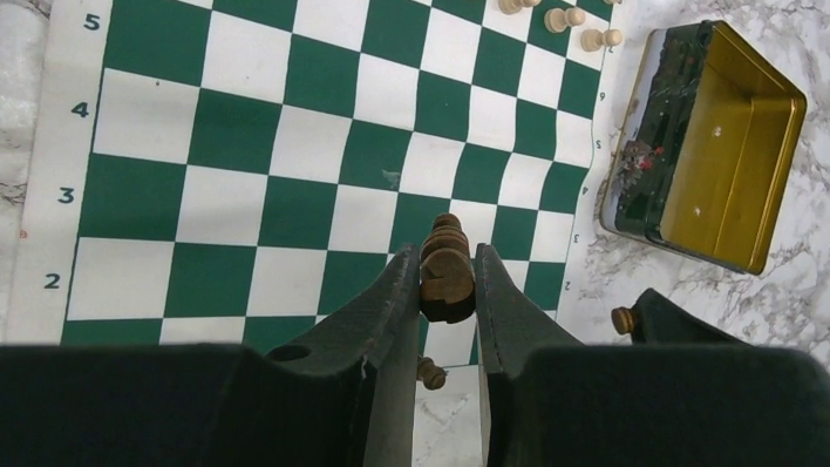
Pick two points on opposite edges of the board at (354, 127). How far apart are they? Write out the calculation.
Physical size ≈ 33.3 cm
Endpoints: (38, 127), (606, 127)
Size in pixels = 606 - 38 = 568 px
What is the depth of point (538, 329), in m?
0.085
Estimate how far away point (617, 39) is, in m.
0.348
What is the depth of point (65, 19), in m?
0.205
